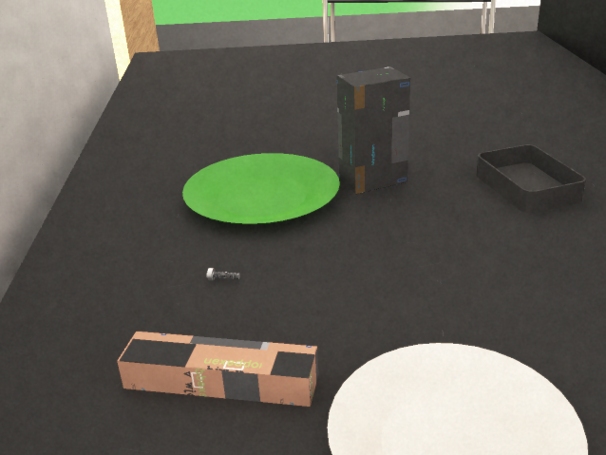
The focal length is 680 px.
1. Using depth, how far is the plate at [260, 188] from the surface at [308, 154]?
~15.0 centimeters
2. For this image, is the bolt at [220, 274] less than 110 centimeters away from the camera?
yes
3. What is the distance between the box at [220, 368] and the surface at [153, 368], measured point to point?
~6.7 centimeters
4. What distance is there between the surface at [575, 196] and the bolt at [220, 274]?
~51.3 centimeters
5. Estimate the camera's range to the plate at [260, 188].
~103.6 centimeters
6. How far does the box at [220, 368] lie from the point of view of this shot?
~64.1 centimeters
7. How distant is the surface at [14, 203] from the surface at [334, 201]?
~47.5 centimeters
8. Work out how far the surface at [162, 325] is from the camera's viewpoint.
~76.2 centimeters
